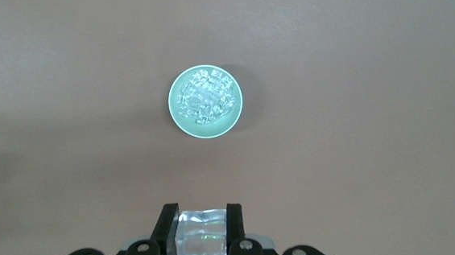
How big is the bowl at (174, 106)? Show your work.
True size ≈ 13.7 cm
Edges: (168, 102), (242, 102)
Size in pixels = 242 − 168 = 74 px
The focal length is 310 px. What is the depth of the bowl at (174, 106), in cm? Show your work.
Depth = focal length × true size ÷ size in pixels = 310 × 13.7 ÷ 74 = 57.4 cm
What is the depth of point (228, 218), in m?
0.142
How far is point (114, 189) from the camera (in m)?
0.647
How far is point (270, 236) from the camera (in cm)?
65.7
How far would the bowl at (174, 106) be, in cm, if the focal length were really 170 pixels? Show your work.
Depth = focal length × true size ÷ size in pixels = 170 × 13.7 ÷ 74 = 31.5 cm
